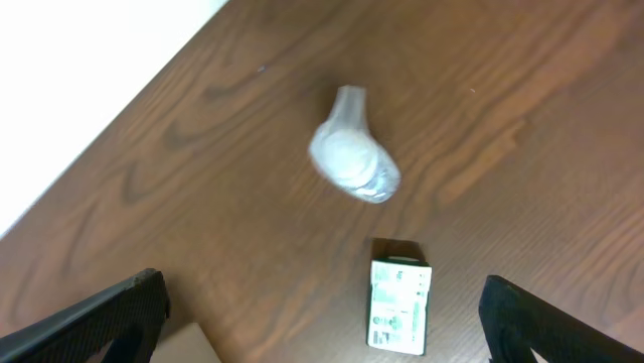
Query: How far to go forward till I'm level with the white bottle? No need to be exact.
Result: 0.13 m.
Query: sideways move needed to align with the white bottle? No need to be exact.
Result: 0.02 m right.
